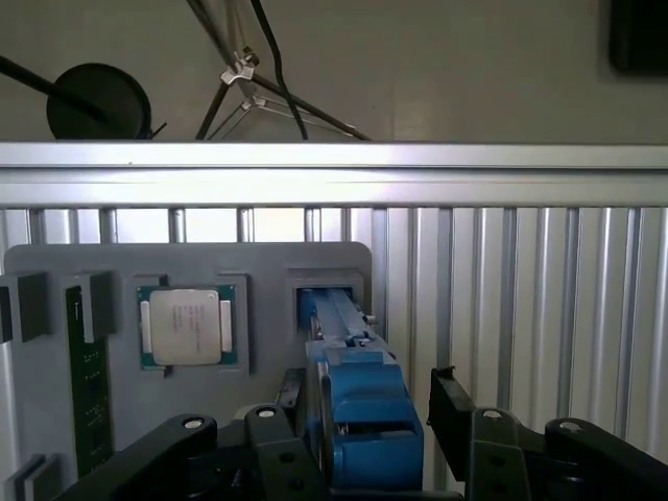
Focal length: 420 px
farthest of the disk and pixel (153, 130): pixel (153, 130)
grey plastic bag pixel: not visible
pixel (138, 460) depth: 0.088 m
